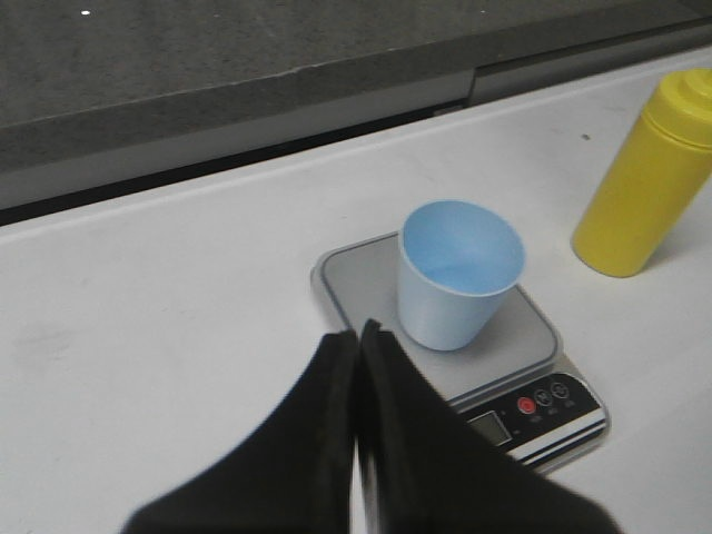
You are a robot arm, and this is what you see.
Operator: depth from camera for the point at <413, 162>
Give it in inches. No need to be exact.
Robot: about 22 in
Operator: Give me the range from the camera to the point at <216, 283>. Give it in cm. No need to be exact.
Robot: about 44 cm
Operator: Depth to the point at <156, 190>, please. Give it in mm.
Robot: about 498 mm
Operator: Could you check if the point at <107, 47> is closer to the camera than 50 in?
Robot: yes
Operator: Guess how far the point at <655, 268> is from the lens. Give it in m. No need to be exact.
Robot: about 0.48 m
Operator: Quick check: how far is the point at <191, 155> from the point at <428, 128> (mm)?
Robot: about 251 mm
